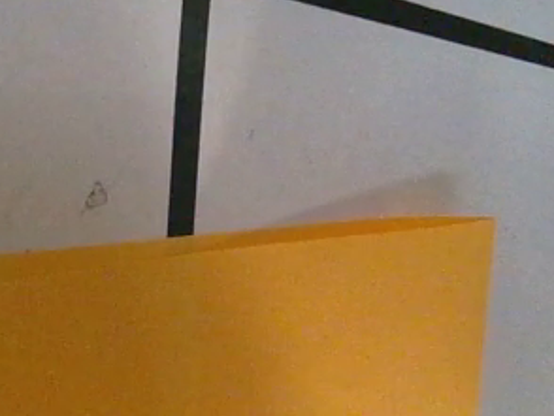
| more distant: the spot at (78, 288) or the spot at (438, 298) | The spot at (438, 298) |
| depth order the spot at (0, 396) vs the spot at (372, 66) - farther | The spot at (372, 66) |
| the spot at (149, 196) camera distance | 8.6cm |
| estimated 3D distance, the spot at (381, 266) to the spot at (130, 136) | 4.3cm |
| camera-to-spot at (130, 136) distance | 8.3cm |
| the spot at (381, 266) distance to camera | 10.8cm |
